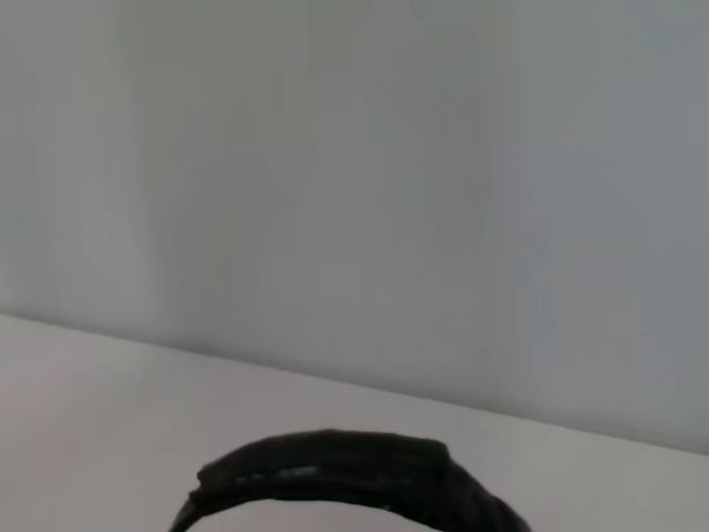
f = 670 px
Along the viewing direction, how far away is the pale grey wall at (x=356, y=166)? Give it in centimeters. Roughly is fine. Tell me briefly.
Estimated at 43 cm.
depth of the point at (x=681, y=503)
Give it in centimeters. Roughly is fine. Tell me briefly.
It's roughly 36 cm from the lens.
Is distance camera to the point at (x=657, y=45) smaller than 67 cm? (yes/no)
Yes.
